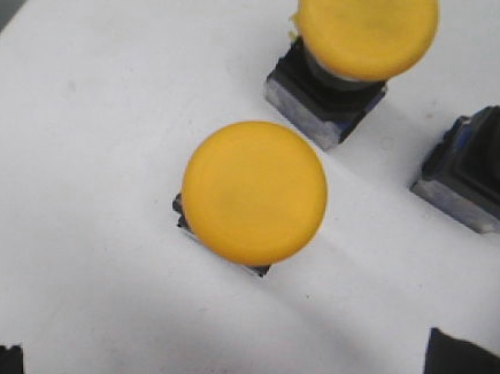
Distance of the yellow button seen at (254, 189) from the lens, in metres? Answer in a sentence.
Along the camera's viewing axis, the yellow button seen at (254, 189) is 0.145 m out.
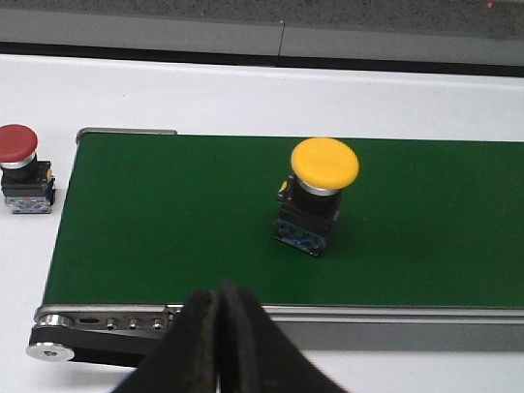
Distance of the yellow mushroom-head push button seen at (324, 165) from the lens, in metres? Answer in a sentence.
Along the camera's viewing axis, the yellow mushroom-head push button seen at (324, 165) is 0.273 m out.
